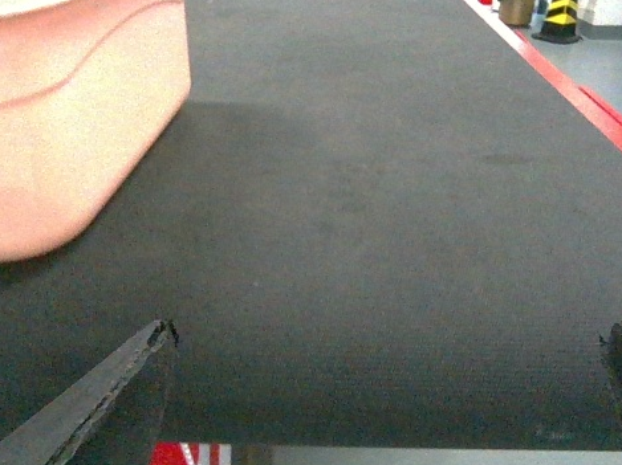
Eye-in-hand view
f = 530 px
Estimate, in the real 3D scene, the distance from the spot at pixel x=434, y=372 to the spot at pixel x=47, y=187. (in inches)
about 8.5 inches
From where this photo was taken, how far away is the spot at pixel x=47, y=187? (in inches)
about 11.1 inches
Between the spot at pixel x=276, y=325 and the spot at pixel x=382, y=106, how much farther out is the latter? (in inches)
about 10.0 inches
